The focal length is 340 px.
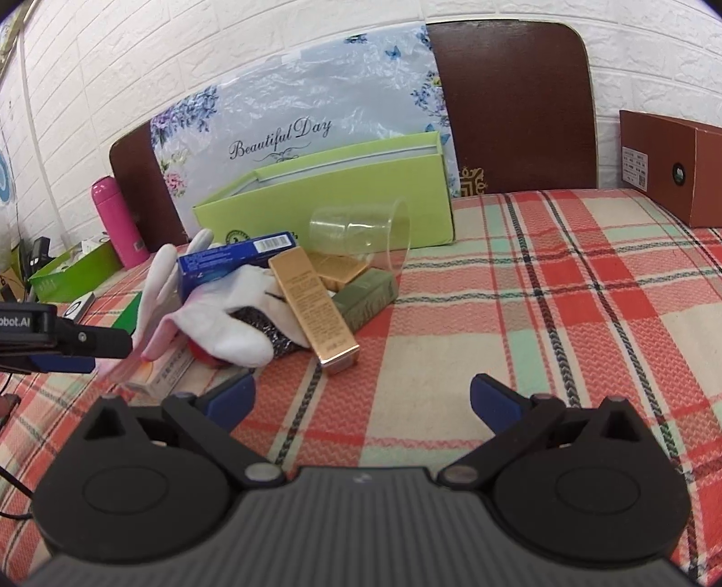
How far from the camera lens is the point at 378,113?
40.1cm

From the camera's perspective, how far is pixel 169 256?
23.3 cm

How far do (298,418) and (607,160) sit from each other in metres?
0.505

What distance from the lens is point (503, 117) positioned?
36.6 centimetres

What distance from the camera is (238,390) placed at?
111 mm

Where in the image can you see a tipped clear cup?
(361, 231)

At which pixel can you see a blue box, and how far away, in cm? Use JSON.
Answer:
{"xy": [237, 262], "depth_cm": 27.0}

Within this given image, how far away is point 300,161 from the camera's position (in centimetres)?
44.9

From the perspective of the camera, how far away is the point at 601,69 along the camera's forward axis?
30.0cm

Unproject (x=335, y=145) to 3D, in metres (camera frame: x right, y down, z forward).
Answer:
(-0.035, -0.205, 0.435)

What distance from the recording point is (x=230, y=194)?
41.0 cm

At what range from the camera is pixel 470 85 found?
0.354 metres

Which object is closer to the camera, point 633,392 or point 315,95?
point 633,392

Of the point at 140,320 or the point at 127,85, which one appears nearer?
the point at 140,320

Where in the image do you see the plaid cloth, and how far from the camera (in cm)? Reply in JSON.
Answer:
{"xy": [564, 289], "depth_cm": 22.4}

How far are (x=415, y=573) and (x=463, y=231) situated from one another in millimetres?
331

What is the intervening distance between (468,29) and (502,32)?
45 mm

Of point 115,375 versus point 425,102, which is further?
point 425,102

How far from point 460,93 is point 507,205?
15.9 centimetres

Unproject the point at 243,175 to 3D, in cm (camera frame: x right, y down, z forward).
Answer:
(-17.0, -17.1, 44.9)
